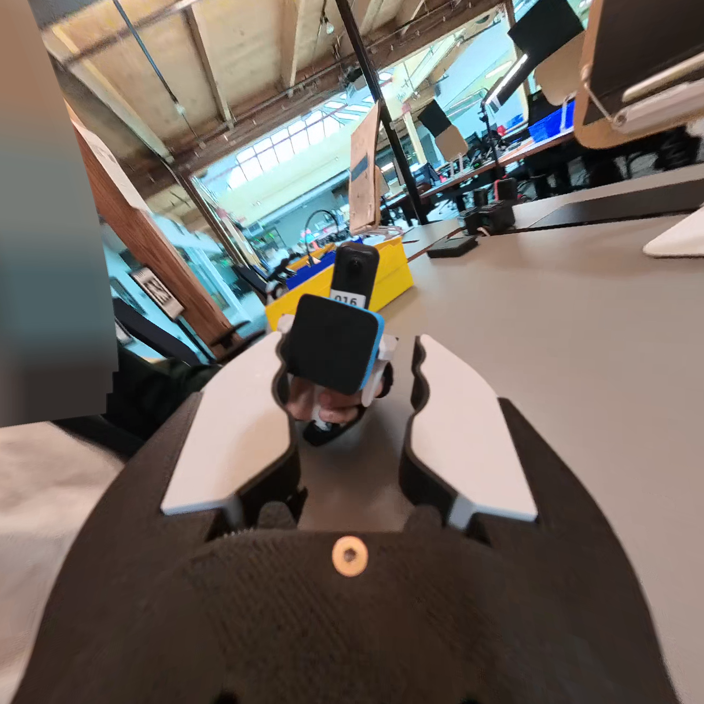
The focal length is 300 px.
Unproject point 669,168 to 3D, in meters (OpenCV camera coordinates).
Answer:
(1.467, -0.846, 1.364)

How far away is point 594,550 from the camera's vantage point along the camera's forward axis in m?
0.056

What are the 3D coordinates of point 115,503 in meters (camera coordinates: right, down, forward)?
(-0.049, 0.031, 0.061)

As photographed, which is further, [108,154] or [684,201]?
[108,154]

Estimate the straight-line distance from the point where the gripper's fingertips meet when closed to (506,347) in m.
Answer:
0.230

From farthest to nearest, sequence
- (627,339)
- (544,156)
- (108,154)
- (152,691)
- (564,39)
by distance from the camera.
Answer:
(544,156)
(108,154)
(564,39)
(627,339)
(152,691)

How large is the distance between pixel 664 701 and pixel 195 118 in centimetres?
664.5

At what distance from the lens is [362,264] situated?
30.1 cm

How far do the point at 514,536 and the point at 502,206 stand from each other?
0.724 meters

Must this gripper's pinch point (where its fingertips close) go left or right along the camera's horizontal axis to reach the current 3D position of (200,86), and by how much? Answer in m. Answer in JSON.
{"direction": "left", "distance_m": 2.162}

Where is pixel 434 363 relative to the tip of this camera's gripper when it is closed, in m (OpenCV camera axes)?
(0.030, 0.011, -0.038)

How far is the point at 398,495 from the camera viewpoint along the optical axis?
224 millimetres

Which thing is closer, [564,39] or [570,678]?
[570,678]

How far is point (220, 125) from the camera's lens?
16.024 ft

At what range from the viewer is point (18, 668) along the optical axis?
15.0cm

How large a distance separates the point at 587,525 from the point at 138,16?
4736 millimetres

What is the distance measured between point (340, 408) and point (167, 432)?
20.2cm

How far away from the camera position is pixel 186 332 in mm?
1643

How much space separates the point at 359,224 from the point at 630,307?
3.985ft

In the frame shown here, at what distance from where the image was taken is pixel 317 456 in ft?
1.018

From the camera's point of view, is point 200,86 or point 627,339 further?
point 200,86

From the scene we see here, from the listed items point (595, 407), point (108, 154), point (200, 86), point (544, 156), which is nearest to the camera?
point (595, 407)

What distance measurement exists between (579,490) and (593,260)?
1.375 feet

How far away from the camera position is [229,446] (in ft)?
0.244

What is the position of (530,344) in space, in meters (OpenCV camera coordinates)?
(0.177, -0.007, 0.294)

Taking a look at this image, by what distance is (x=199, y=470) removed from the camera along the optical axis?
68 mm

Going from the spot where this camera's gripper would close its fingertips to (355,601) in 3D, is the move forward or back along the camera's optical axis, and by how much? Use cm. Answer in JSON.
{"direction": "back", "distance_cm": 10.0}
